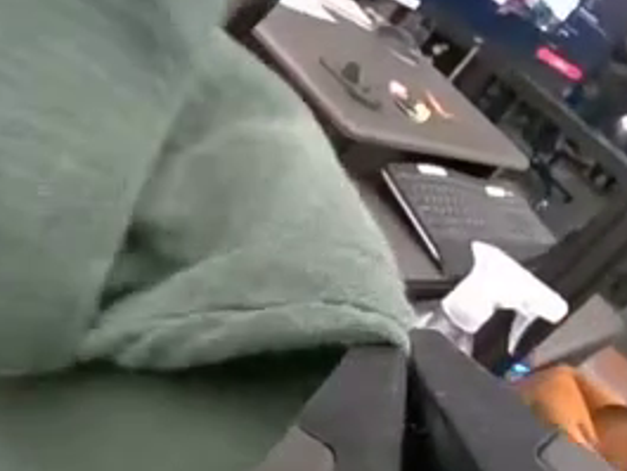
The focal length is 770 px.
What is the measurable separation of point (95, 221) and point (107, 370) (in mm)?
24

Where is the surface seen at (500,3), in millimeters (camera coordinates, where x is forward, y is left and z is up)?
(1123, -274, 341)

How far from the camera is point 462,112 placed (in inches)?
51.85

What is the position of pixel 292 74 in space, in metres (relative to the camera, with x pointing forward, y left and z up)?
(0.967, 0.027, 0.203)

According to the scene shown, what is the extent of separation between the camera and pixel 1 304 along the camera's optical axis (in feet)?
0.397

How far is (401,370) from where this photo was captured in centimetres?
9.0

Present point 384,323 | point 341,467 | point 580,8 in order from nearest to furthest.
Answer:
point 341,467 < point 384,323 < point 580,8

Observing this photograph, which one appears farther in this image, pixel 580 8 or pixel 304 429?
pixel 580 8

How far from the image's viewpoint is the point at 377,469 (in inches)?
2.57

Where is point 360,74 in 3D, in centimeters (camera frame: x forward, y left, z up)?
(109.9, -6.8, 23.0)

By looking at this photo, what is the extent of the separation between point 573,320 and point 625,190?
2.096 feet

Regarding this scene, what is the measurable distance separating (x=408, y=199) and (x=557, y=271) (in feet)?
1.481

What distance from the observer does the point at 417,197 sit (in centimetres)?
103.2

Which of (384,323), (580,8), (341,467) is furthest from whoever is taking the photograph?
(580,8)

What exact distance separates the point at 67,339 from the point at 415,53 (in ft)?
4.305

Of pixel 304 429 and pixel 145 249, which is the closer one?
pixel 304 429

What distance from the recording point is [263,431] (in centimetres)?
11.5

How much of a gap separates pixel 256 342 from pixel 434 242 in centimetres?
88.0

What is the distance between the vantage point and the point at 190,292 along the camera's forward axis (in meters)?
0.118

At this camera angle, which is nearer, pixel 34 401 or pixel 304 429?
pixel 304 429

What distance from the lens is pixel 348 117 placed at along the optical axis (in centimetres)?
96.7

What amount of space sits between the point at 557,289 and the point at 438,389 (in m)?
0.510

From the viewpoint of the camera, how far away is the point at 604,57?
132.3 centimetres
